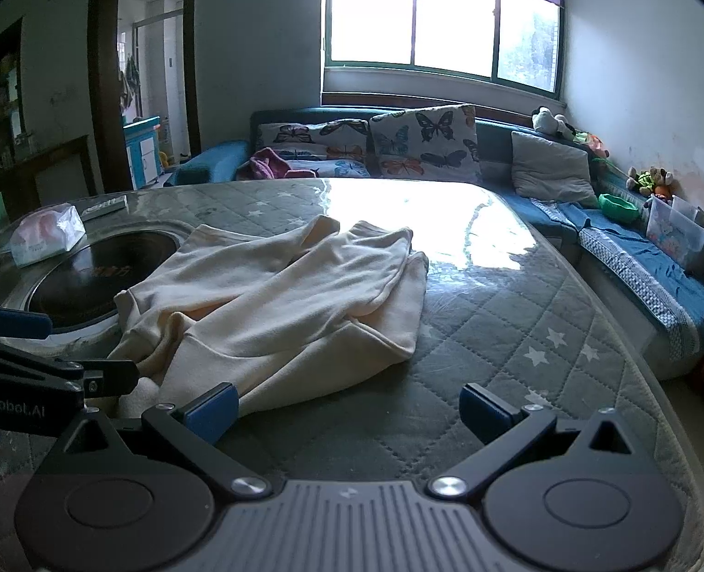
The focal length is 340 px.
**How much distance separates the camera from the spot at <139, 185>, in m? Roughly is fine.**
2.79 metres

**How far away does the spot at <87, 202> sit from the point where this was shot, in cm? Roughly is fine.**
62 centimetres

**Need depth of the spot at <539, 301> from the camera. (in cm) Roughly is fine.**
32 centimetres

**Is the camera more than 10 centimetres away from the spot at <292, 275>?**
yes

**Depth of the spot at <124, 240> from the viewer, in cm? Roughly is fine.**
43 centimetres

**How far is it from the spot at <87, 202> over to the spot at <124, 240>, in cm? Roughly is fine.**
37 centimetres

